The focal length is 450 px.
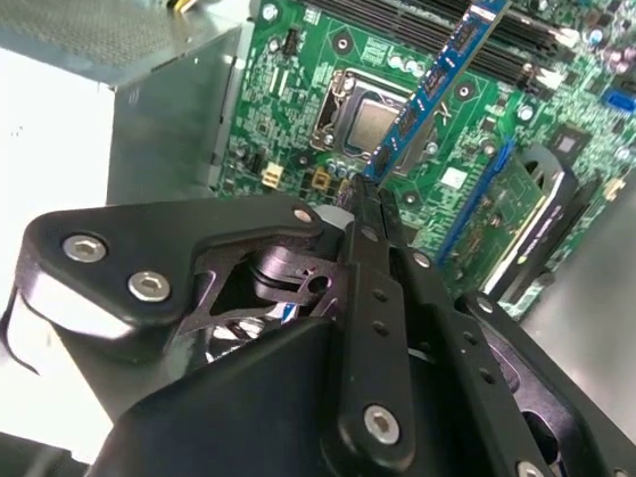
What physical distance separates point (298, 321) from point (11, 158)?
0.399 ft

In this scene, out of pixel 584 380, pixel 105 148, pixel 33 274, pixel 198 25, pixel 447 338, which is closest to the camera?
pixel 33 274

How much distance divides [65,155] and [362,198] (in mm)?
98

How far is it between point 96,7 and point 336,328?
0.19m

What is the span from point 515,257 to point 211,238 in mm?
186

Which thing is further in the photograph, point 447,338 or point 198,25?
point 198,25

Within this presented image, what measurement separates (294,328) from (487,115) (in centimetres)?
22.4

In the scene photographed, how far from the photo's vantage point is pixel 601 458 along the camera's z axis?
83 mm

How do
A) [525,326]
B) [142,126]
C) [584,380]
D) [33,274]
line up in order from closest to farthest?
1. [33,274]
2. [142,126]
3. [584,380]
4. [525,326]

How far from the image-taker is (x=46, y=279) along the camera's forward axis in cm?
6.9

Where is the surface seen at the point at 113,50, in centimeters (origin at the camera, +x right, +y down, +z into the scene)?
(-7.3, -6.7, 16.2)

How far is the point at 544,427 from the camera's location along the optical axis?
9.9 centimetres

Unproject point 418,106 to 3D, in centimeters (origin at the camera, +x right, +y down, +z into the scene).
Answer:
(3.8, -5.0, 17.1)

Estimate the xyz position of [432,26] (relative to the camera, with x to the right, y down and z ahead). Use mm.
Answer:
(62, -115, 239)

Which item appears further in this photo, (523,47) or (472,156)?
(472,156)

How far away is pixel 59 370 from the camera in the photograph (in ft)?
0.24

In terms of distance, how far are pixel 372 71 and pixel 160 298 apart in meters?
0.22

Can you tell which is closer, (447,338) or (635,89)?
(447,338)

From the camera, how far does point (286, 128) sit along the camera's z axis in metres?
0.28

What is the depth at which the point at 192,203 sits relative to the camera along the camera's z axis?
10.0 centimetres

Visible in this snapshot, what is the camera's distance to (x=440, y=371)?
91mm

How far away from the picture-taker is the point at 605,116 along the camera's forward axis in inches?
10.04

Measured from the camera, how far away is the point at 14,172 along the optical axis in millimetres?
153
